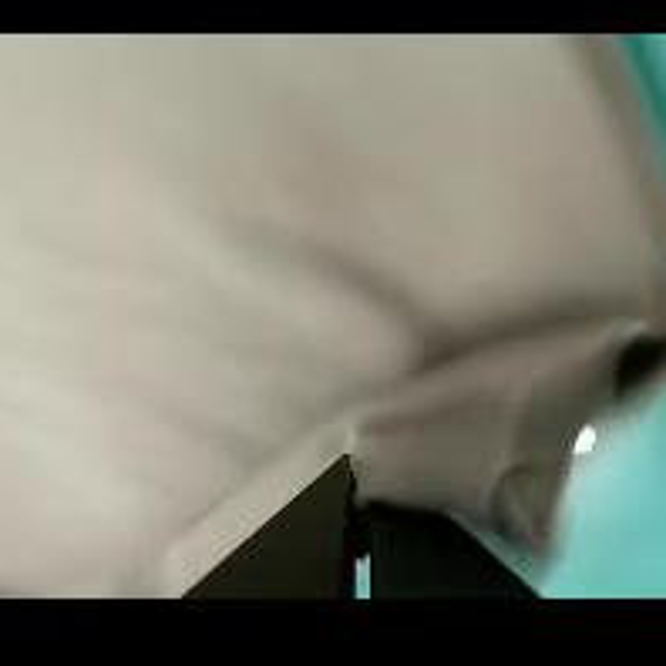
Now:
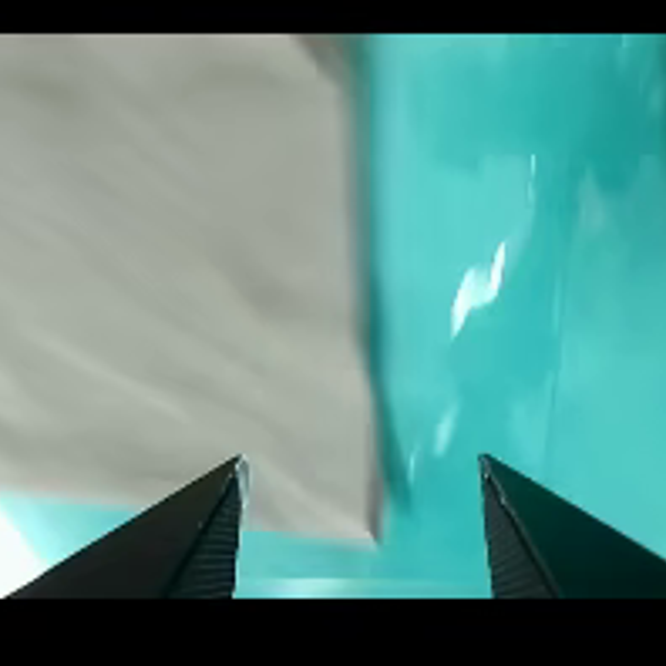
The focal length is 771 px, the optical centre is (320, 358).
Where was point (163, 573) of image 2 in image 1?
on the gripper
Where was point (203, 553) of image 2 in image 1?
on the gripper
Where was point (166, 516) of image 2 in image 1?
on the gripper
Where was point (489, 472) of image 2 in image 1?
on the gripper
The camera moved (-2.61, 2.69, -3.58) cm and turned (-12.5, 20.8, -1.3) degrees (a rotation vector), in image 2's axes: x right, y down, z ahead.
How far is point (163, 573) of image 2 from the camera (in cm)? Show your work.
In image 1: it moves with the camera, so can't triangulate
Depth by eye ~ 11.7 cm
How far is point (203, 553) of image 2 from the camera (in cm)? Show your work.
In image 1: it moves with the camera, so can't triangulate
Depth by eye ~ 13.6 cm
